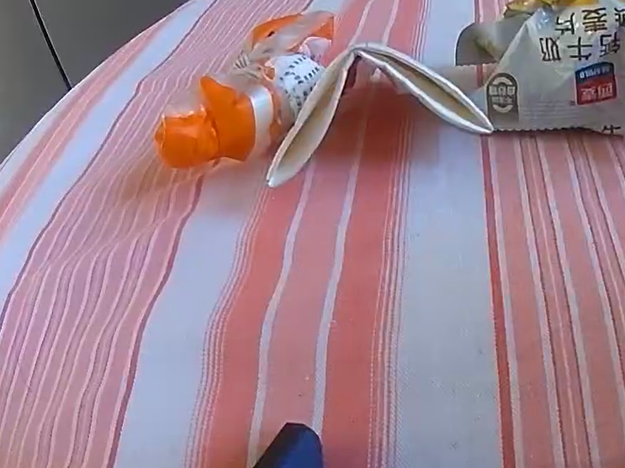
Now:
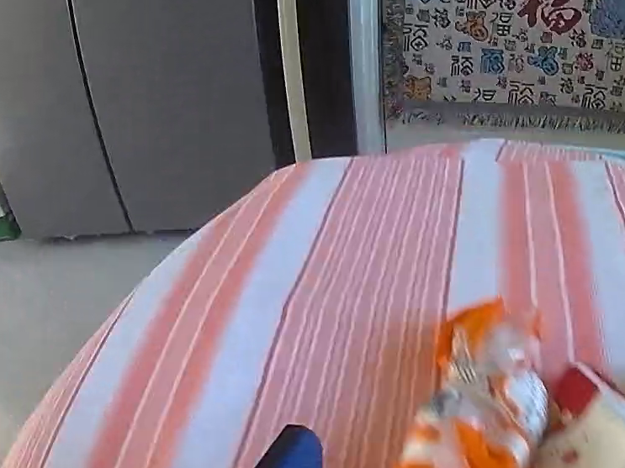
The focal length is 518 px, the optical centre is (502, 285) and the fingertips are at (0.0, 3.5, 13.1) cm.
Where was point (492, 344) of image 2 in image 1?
[271, 39]
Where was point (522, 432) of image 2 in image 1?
[270, 86]
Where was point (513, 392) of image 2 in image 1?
[273, 62]
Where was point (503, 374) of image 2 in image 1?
[272, 54]
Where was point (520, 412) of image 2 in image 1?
[275, 74]
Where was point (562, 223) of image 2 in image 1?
out of view
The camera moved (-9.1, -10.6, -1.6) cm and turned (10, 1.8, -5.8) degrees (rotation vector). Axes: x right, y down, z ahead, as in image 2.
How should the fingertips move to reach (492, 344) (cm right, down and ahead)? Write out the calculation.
In image 1: (271, 39)
Lens distortion: too large to triangulate
Estimated depth ≈ 21.9 cm
Right of the camera = (x - centre x) · depth / focal length = (492 - 502) · 21.9 / 518 = -0.4 cm
Down from the camera = (y - centre y) · depth / focal length = (344 - 285) · 21.9 / 518 = 2.5 cm
From the fingertips = (right, down, depth) - fingertips = (-0.4, 2.5, 21.9) - (0.0, 3.5, 13.1) = (-0.4, -1.0, 8.8) cm
Would the fingertips close on that exact spot? no
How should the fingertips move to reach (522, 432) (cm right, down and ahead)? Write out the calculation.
In image 1: (270, 86)
Lens distortion: too large to triangulate
Estimated depth ≈ 18.6 cm
Right of the camera = (x - centre x) · depth / focal length = (522 - 502) · 18.6 / 518 = 0.7 cm
Down from the camera = (y - centre y) · depth / focal length = (432 - 285) · 18.6 / 518 = 5.3 cm
From the fingertips = (right, down, depth) - fingertips = (0.7, 5.3, 18.6) - (0.0, 3.5, 13.1) = (0.7, 1.8, 5.5) cm
Would the fingertips close on that exact spot? no
